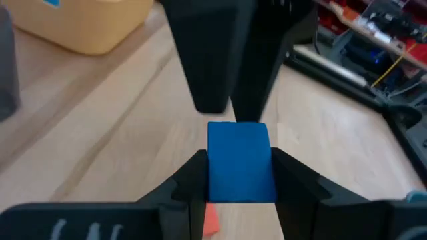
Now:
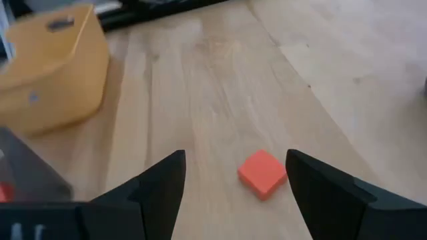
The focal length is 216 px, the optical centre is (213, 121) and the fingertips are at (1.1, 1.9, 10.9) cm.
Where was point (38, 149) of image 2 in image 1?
[19, 44]
